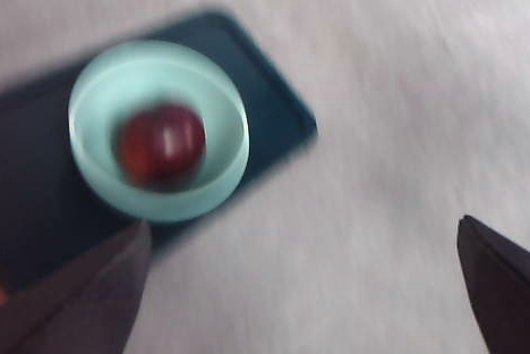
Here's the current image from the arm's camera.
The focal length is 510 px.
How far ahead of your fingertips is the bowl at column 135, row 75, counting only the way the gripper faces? 27.2 centimetres
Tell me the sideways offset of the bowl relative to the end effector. left: 13.1 centimetres
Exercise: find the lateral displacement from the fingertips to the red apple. left: 10.3 centimetres
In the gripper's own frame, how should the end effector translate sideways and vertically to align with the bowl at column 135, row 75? left: 13.1 centimetres, then down: 4.2 centimetres
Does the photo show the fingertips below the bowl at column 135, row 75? yes
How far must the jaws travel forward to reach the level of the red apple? 22.1 centimetres
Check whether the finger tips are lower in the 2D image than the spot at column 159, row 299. no
